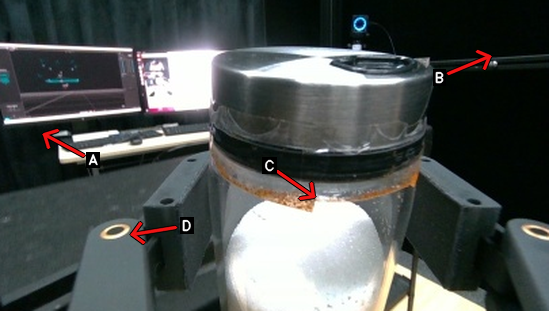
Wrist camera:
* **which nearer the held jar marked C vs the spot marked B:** The held jar marked C.
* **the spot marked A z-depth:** 189.2 cm.
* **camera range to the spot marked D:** 7.1 cm.
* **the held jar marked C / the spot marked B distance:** 117.6 cm.
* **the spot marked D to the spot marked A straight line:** 233.7 cm.
